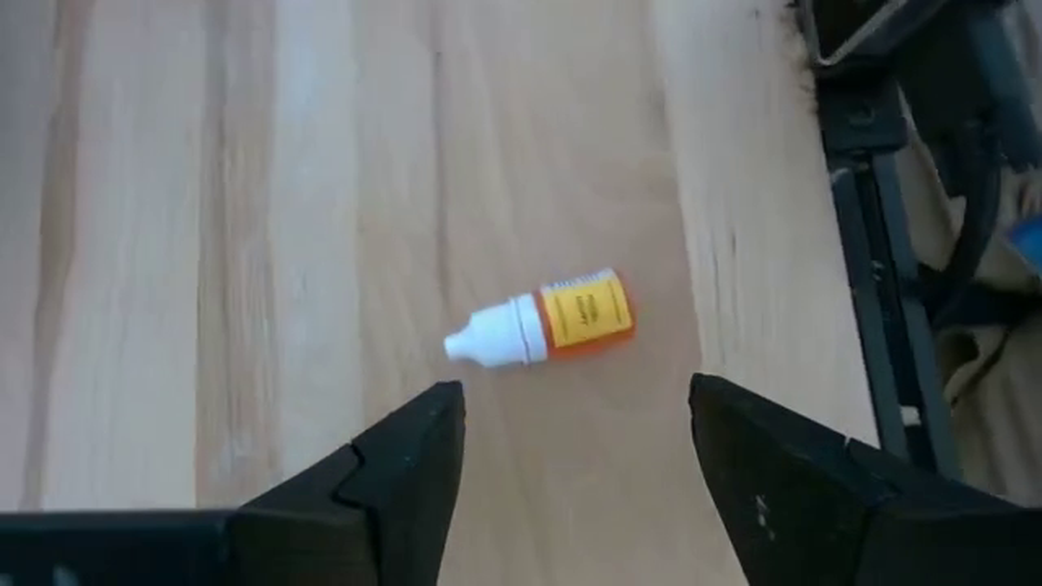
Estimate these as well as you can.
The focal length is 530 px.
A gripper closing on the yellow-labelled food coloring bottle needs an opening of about 1.7 centimeters.
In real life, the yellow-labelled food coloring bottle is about 5.0 centimeters long.
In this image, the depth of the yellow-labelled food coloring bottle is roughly 13.0 centimeters.
